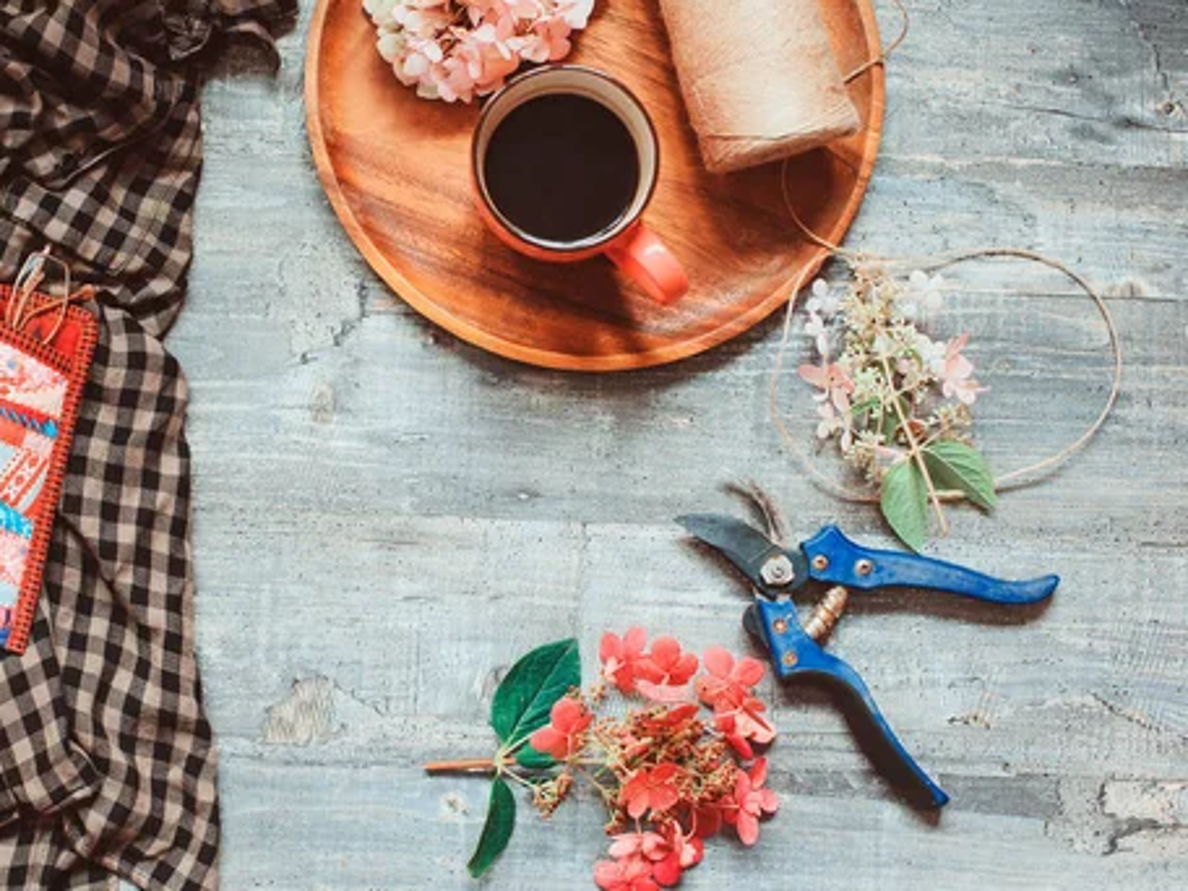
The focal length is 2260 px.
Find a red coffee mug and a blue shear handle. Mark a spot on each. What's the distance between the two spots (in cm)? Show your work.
Red coffee mug: at (629, 225), depth ≈ 104.8 cm
Blue shear handle: at (910, 571), depth ≈ 111.0 cm
Gap in the image plane ≈ 22.1 cm
Depth gap = 111.0 − 104.8 = 6.2 cm
Total distance = √(gap in the image plane² + depth gap²) = √(22.1² + 6.2²) = 23.0 cm
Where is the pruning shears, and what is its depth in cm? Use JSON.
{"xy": [827, 613], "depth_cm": 110.8}
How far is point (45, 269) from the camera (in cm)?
111.6
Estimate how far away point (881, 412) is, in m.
1.11
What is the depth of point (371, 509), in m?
1.12
